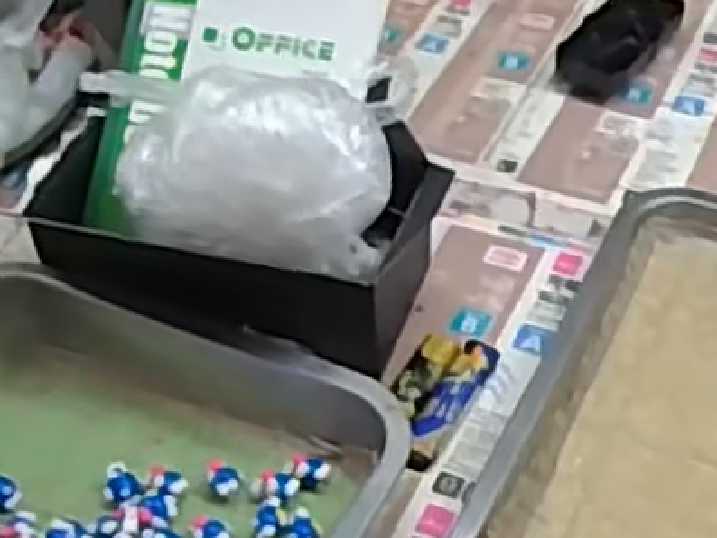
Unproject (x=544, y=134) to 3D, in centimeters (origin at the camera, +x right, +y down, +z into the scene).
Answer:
(11.9, -8.5, 75.3)

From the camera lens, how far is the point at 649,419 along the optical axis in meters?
0.567

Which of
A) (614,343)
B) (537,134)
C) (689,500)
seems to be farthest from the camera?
(537,134)

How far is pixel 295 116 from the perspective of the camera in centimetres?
53.2

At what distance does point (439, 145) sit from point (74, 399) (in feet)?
0.911

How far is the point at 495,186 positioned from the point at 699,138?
141 millimetres

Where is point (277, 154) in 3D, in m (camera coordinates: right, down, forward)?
(-0.036, -0.051, 0.537)

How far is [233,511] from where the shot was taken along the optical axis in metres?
0.536

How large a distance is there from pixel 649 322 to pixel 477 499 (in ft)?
0.529

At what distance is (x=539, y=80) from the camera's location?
79.7 cm

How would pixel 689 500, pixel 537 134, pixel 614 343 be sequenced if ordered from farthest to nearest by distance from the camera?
pixel 537 134 > pixel 614 343 > pixel 689 500

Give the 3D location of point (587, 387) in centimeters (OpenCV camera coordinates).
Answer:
(11.5, 5.9, 58.3)

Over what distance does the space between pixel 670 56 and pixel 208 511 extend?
0.471 metres

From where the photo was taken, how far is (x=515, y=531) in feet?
1.711

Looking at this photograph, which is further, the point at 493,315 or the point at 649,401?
the point at 493,315

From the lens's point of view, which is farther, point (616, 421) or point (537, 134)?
point (537, 134)

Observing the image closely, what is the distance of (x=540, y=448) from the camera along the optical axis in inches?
21.81

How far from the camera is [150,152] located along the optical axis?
57.7 cm

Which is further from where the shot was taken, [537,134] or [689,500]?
[537,134]

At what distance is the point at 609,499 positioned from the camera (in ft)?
1.750

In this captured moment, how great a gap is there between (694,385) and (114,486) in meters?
0.286

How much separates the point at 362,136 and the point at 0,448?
24.1cm

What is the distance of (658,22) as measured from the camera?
2.618 feet
